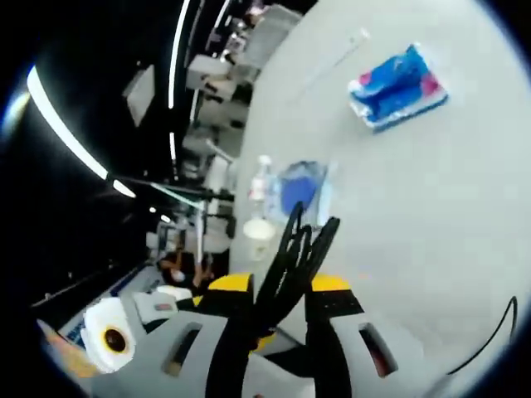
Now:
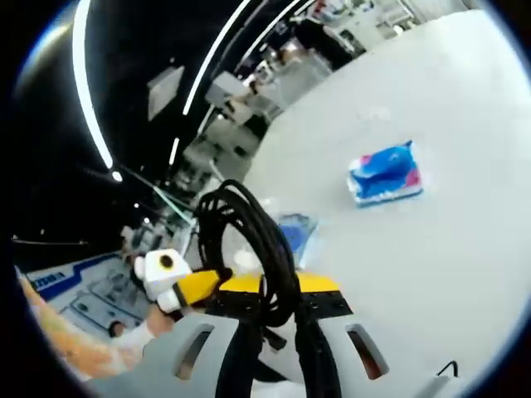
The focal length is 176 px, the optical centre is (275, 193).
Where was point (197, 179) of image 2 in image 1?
[203, 164]
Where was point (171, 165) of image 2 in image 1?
[174, 160]
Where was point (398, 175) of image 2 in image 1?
[411, 85]
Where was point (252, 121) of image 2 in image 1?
[238, 92]
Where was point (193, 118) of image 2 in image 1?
[181, 109]
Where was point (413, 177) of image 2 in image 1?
[431, 83]
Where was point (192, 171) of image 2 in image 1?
[196, 158]
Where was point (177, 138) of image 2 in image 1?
[171, 132]
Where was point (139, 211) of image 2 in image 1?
[157, 214]
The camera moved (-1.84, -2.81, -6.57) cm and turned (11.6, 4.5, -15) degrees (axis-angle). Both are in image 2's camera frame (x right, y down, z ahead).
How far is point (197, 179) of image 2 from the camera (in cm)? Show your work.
In image 1: (203, 164)
Lens distortion: too large to triangulate
Depth ≈ 489.4 cm
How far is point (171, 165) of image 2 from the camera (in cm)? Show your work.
In image 1: (174, 160)
Lens distortion: too large to triangulate
Depth ≈ 455.7 cm
